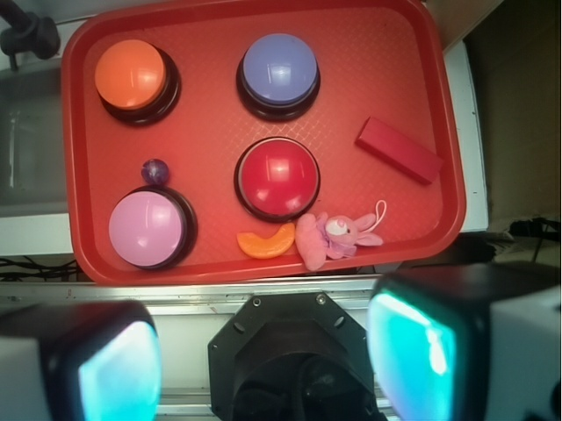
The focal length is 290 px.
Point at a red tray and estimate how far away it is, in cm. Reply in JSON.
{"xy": [206, 189], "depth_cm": 29.7}
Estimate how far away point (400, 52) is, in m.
0.314
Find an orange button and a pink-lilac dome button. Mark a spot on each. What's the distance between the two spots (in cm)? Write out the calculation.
Orange button: at (132, 77), depth ≈ 26.1 cm
Pink-lilac dome button: at (147, 228), depth ≈ 26.1 cm
Gap across the image ≈ 14.1 cm
Depth gap = 26.1 - 26.1 = 0.0 cm
Total distance = √(gap across the image² + depth gap²) = √(14.1² + 0.0²) = 14.1 cm
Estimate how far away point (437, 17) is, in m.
0.306
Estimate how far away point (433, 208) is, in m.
0.310
